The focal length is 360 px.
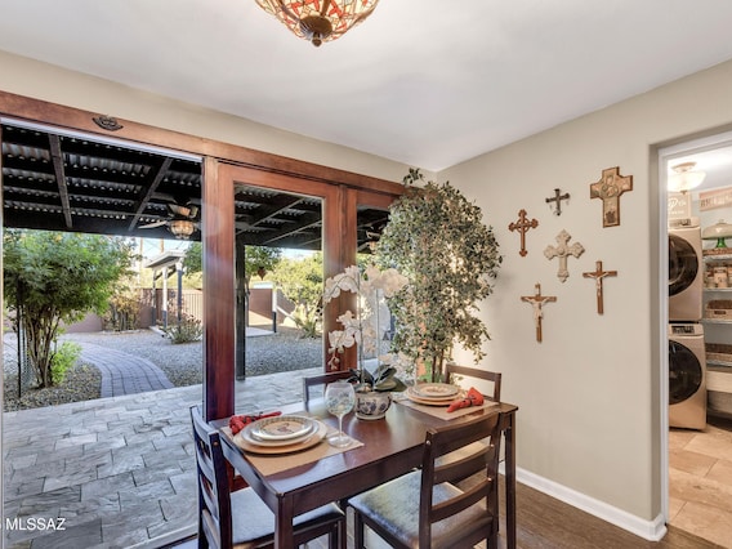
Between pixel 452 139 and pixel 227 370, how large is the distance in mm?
2306

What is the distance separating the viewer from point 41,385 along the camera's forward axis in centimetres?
331

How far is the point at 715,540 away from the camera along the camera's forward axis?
2.01 meters

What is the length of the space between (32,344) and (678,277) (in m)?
6.22

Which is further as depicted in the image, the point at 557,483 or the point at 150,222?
the point at 150,222

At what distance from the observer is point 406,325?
8.86 ft

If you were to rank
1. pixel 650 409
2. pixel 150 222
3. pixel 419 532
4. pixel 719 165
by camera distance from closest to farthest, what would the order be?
pixel 419 532 < pixel 650 409 < pixel 719 165 < pixel 150 222

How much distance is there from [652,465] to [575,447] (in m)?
0.41

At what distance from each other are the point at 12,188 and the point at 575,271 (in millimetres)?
4509

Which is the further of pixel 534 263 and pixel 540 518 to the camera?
pixel 534 263

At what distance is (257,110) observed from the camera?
7.46 feet

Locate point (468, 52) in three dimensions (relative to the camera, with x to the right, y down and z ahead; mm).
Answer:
(493, -1070, 1716)

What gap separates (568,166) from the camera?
2.45m

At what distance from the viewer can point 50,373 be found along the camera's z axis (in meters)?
3.35

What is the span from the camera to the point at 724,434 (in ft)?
11.3

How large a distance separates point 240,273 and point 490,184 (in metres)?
2.11

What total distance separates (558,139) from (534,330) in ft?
4.51

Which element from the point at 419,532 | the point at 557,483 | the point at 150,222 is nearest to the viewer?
the point at 419,532

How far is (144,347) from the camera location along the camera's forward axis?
3705 mm

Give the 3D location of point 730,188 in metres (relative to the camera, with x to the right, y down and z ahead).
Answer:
(3.96, -0.93, 3.87)

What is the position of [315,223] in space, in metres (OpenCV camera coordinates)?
(-0.40, -0.40, 2.83)

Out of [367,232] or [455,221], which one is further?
[367,232]

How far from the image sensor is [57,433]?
3370 millimetres
